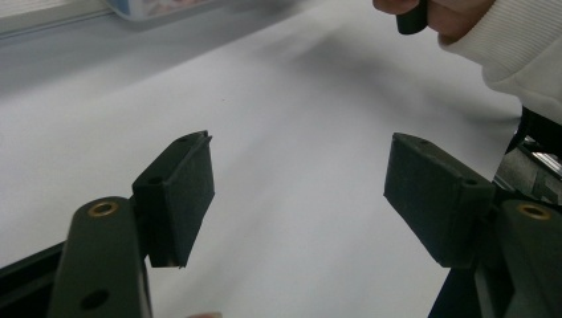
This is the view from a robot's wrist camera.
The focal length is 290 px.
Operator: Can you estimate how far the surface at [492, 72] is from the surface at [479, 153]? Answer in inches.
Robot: About 2.9 in.
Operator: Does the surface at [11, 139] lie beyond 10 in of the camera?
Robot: No.
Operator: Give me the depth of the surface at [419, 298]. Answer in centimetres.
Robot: About 17.7 cm.
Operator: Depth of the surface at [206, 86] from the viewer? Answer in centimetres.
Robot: About 21.3 cm.
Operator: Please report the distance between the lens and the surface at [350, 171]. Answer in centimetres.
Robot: About 21.3 cm.
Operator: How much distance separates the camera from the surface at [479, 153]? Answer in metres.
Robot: About 0.269 m.
